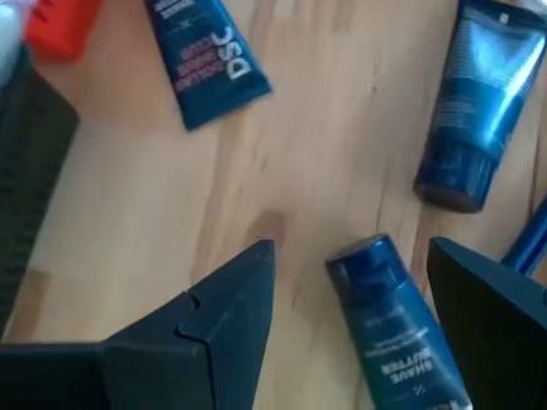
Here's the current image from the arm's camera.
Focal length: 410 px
Would sliding the dark navy tube at [502, 32] leftward in the image start closing the horizontal gap to the dark blue tube at [400, 342]?
=> yes
Which side of the dark navy tube at [502, 32], right or left from the camera's view, can a gripper come in from sideways with no risk of bumping the dark blue tube at [400, 342]?
=> right
Going from the bottom of the image toward the top, which do you get to later: the dark blue tube at [400, 342] or the dark navy tube at [502, 32]?
=> the dark navy tube
